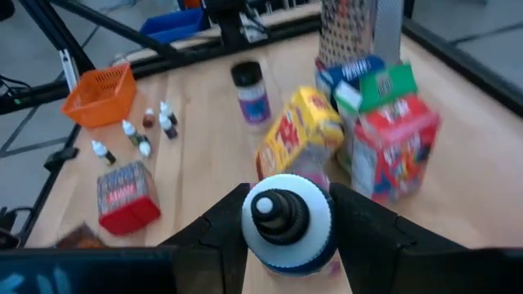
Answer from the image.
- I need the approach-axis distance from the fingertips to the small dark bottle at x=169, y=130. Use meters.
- approximately 0.349 m
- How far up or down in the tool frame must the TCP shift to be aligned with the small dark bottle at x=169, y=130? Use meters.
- 0.077 m down
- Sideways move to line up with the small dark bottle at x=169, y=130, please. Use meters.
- 0.175 m to the left
